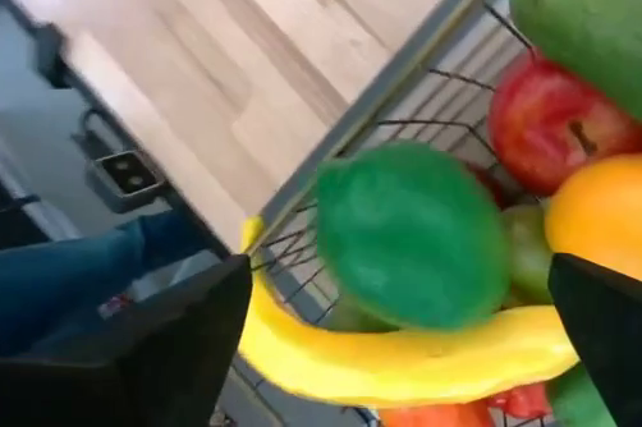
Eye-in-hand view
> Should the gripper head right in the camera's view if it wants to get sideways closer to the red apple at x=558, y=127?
yes
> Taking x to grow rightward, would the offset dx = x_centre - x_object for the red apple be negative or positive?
negative
